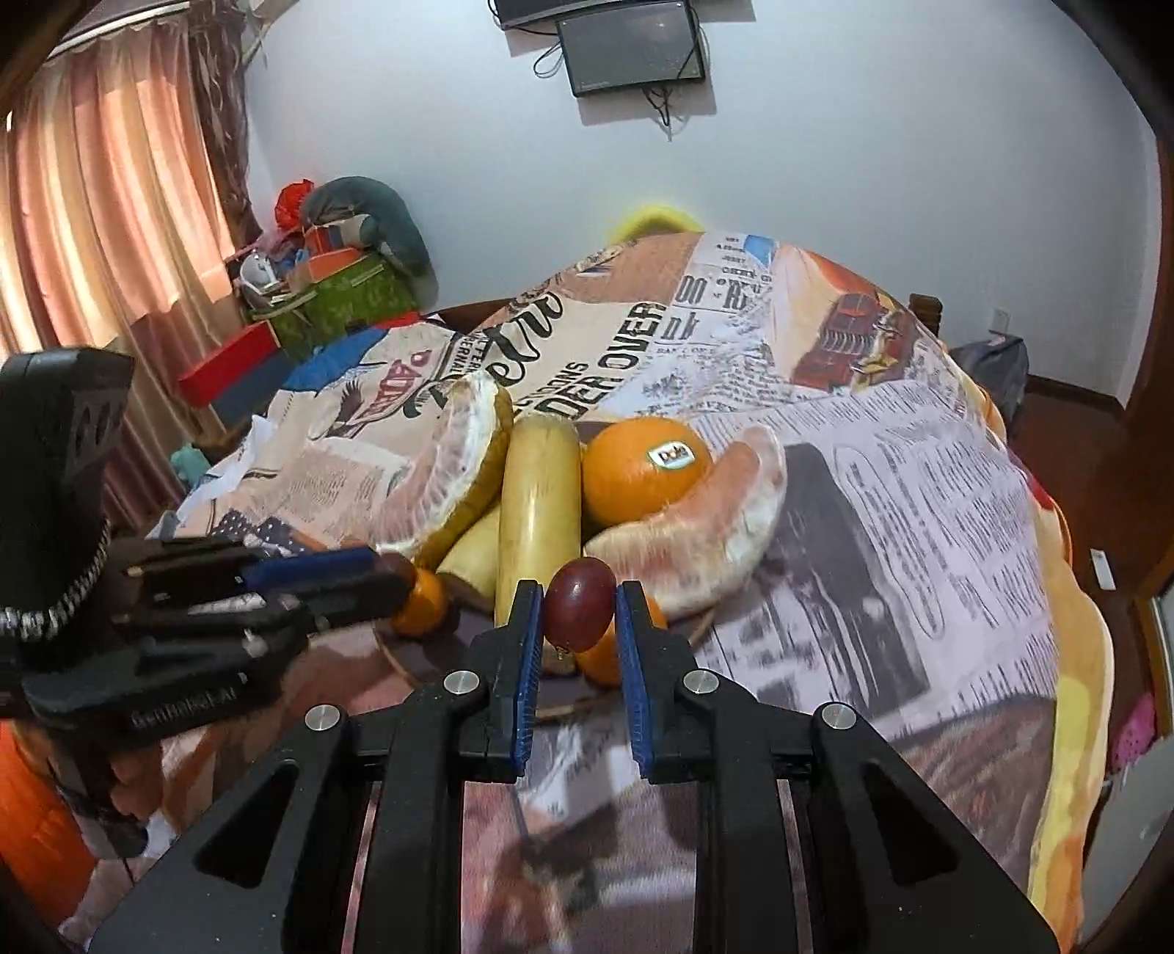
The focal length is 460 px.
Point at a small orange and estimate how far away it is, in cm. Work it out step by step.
Pixel: (642, 465)
Edge pixels: (583, 491), (700, 438)
Apparent size = sqrt((700 - 583)^2 + (491 - 438)^2) = 128 px
Physical size ≈ 5.9 cm
Distance from the camera = focal length * physical size / apparent size = 460 * 5.9 / 128 = 21.2 cm
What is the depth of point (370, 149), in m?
1.25
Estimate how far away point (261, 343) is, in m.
0.92
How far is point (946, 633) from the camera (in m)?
0.16
